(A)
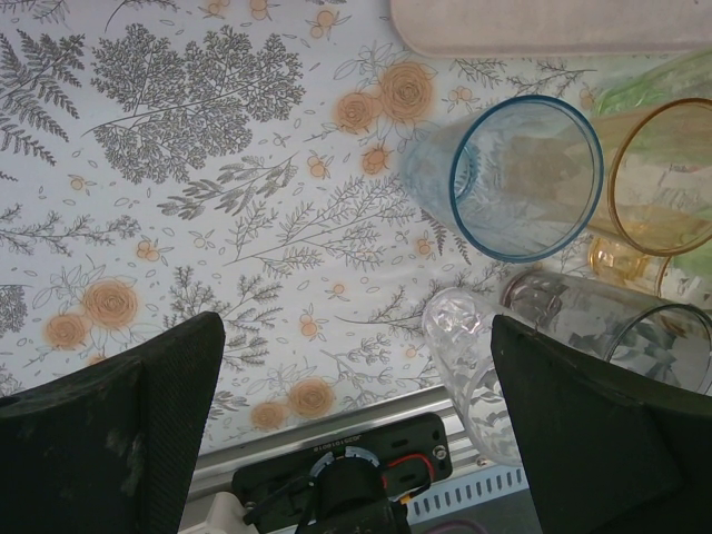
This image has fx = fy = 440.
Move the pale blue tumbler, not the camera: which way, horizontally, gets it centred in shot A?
left
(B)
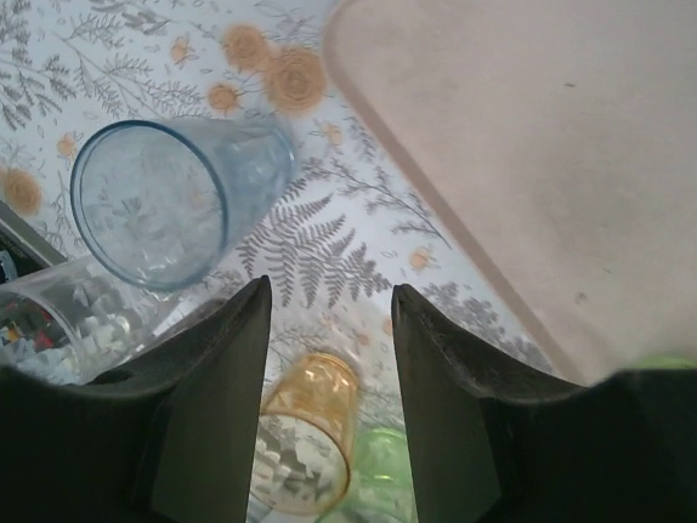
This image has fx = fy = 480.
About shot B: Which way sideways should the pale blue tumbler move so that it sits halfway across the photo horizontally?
right
